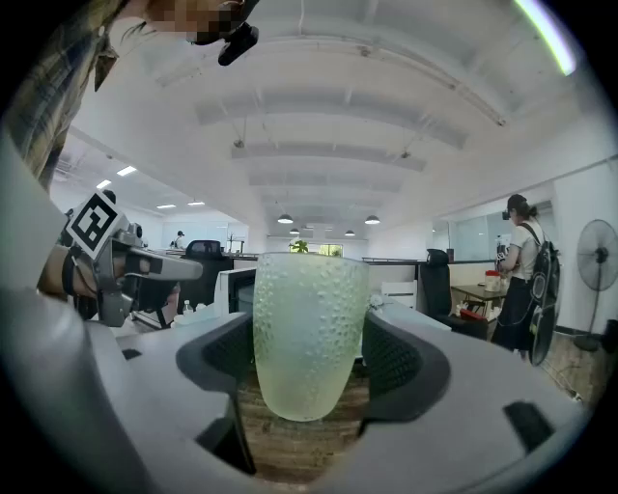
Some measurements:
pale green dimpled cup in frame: Yes.
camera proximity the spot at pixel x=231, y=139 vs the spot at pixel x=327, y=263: The spot at pixel x=327, y=263.
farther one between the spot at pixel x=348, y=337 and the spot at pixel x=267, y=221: The spot at pixel x=267, y=221.
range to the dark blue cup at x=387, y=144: Dark blue cup not found.
